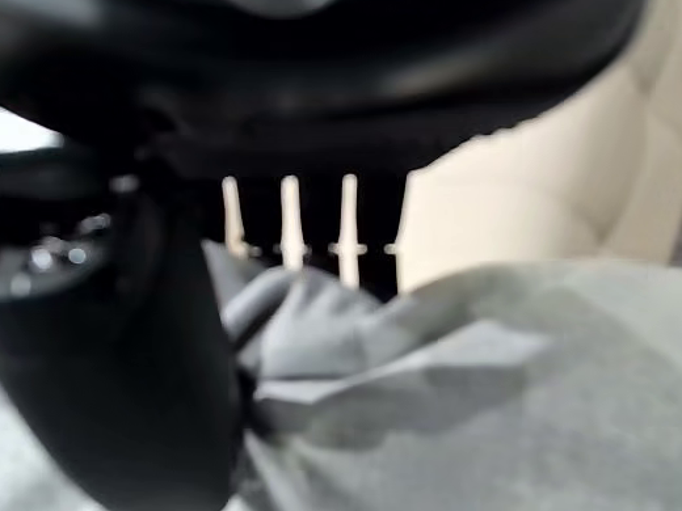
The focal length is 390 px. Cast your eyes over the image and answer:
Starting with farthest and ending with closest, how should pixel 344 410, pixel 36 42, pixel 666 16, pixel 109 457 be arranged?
pixel 666 16
pixel 344 410
pixel 109 457
pixel 36 42

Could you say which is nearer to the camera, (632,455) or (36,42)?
(36,42)

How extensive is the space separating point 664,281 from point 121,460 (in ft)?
0.474

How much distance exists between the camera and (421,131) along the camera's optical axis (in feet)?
0.201

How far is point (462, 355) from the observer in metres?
0.100

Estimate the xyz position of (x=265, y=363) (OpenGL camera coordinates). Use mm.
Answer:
(-20, -28, -101)

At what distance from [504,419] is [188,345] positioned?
0.261 ft

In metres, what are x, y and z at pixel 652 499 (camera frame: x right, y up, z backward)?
(0.070, -0.055, -0.095)

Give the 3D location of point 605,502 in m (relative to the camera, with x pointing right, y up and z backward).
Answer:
(0.060, -0.057, -0.096)

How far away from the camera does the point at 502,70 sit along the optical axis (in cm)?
5.3

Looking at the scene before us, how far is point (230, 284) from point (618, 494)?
4.32 inches

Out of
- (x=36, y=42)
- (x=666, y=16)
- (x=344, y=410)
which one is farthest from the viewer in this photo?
(x=666, y=16)

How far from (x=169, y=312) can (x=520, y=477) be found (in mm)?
91

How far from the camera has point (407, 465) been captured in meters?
0.098

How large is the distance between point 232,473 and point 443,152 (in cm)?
7.6

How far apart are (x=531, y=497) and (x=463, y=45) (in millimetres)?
100

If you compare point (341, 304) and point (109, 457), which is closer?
point (109, 457)

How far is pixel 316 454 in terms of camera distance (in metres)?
0.095

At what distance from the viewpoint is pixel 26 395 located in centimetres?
5.5

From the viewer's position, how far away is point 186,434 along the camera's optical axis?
2.69 inches

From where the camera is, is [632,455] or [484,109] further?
[632,455]

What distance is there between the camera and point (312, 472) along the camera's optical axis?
94mm

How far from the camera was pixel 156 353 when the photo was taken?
5.9cm
